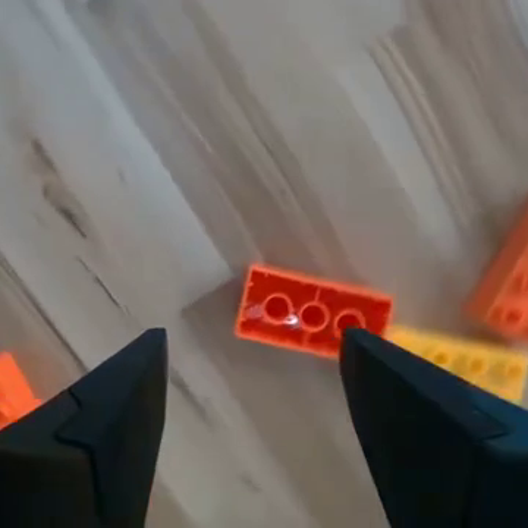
How far should the hand move laterally to line up with the red-orange block (cm)? Use a full sentence. Laterally, the red-orange block lies away from the gripper tips by 3.3 cm to the right.
The red-orange block: still ahead of the fingertips after they advance 7 cm in the direction they face? yep
